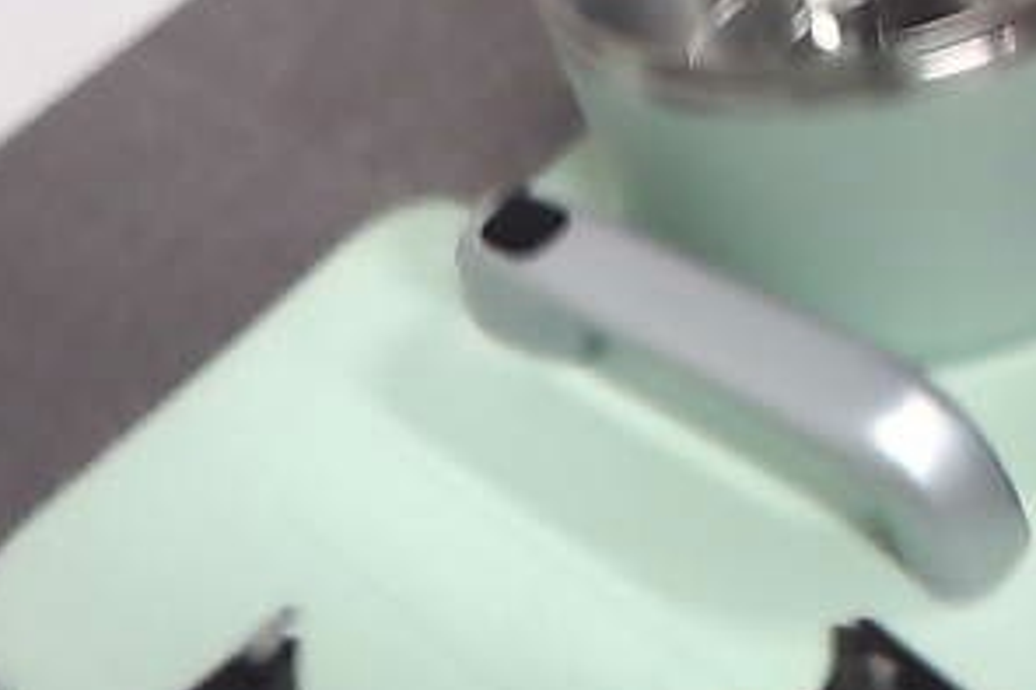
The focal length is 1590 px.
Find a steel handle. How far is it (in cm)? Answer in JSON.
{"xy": [768, 383], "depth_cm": 29.3}
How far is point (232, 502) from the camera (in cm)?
37.1
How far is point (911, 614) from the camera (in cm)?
29.2
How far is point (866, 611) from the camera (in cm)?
29.7
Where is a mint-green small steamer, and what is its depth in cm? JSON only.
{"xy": [908, 138], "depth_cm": 32.6}
